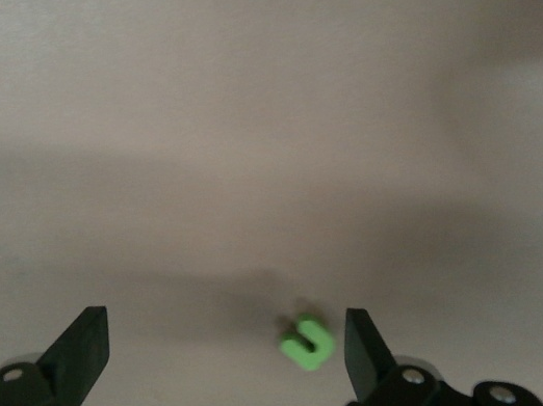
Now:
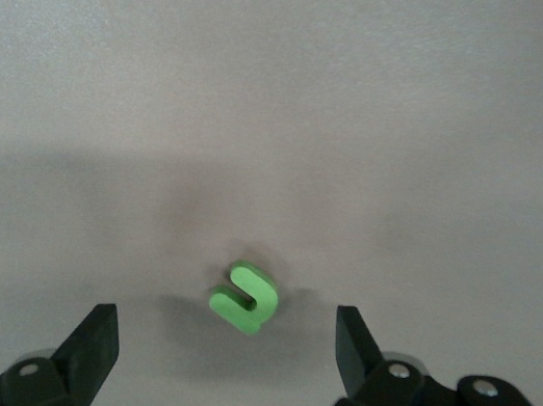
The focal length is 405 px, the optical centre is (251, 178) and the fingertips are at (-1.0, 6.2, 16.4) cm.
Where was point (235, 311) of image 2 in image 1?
[300, 353]
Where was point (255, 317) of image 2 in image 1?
[316, 357]
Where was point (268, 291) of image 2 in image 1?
[328, 338]
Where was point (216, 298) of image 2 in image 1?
[285, 344]
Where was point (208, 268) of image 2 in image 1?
[277, 318]
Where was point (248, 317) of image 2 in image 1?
[310, 357]
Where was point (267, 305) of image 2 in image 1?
[327, 348]
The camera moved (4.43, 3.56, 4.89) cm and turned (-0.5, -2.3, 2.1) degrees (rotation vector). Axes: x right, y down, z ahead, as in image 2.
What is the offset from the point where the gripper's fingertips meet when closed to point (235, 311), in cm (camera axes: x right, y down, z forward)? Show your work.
In image 1: (300, 353)
Lens distortion: small
Corrected for the turn = (300, 353) rotated by (0.5, 2.3, -2.1) degrees = (323, 348)
Disparity in x = 323 - 235 = 88 px
Pixels from centre = 323 - 251 = 72 px
Depth = (focal length * move right - pixels from centre * move ahead) / disparity = (405 * 4.43 - 72 * 4.89) / 88 = (1794.15 - 352.08) / 88 = 1442.07 / 88 = 16.4 cm
Right of the camera = (x - centre x) * depth / focal length = (235 - 251) * 16.4 / 405 = -0.6 cm
Down from the camera = (y - centre y) * depth / focal length = (311 - 178) * 16.4 / 405 = 5.4 cm
From the fingertips = (right, down, depth) - fingertips = (-0.6, 5.4, 16.4) - (-1.0, 6.2, 16.4) = (0.4, -0.8, 0.0) cm
Is that point where the fingertips would close? yes
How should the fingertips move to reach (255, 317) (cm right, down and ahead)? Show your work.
In image 1: (316, 357)
Lens distortion: small
Corrected for the turn = (316, 357) rotated by (0.5, 2.3, -2.1) degrees = (339, 351)
Disparity in x = 339 - 255 = 84 px
Pixels from centre = 339 - 251 = 88 px
Depth = (focal length * move right - pixels from centre * move ahead) / disparity = (405 * 4.43 - 88 * 4.89) / 84 = (1794.15 - 430.32) / 84 = 1363.83 / 84 = 16.2 cm
Right of the camera = (x - centre x) * depth / focal length = (255 - 251) * 16.2 / 405 = 0.2 cm
Down from the camera = (y - centre y) * depth / focal length = (317 - 178) * 16.2 / 405 = 5.6 cm
From the fingertips = (right, down, depth) - fingertips = (0.2, 5.6, 16.2) - (-1.0, 6.2, 16.4) = (1.2, -0.6, -0.2) cm
Is that point where the fingertips would close? yes
